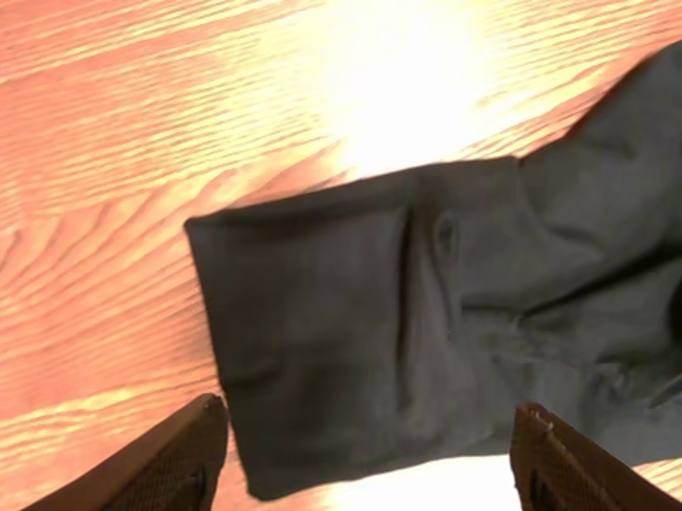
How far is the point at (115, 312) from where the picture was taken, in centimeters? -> 32.7 centimeters
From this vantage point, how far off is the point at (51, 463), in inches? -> 13.5 inches
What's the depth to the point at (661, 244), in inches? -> 12.0 inches
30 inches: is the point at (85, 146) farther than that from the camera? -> nope
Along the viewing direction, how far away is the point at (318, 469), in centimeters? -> 31.8 centimeters
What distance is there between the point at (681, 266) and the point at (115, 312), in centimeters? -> 38.1 centimeters
